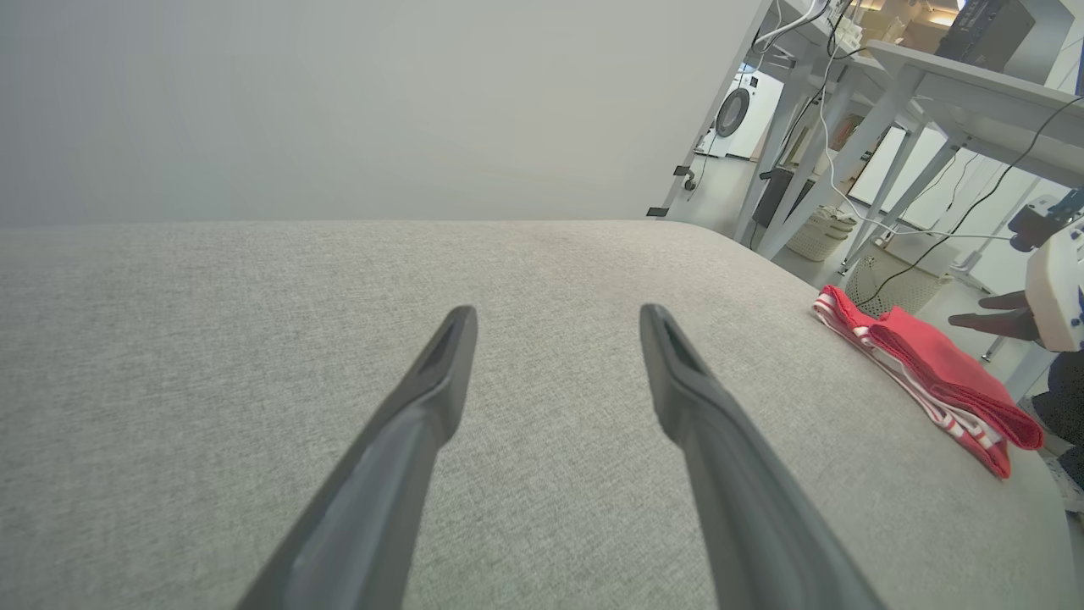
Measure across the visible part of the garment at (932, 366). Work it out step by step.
Actual span ≈ 5.9 cm
Edge pixels: (909, 394), (953, 344)
Span in the image = sqrt((953 - 909)^2 + (394 - 344)^2) = 67 px
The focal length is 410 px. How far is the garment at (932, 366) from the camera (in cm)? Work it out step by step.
Depth = focal length * actual span / span in the image = 410 * 5.9 / 67 = 36.1 cm
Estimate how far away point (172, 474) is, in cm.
12.6
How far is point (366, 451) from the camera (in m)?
0.066
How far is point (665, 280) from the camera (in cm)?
36.9
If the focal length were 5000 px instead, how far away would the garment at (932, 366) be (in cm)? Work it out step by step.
Depth = focal length * actual span / span in the image = 5000 * 5.9 / 67 = 440.3 cm
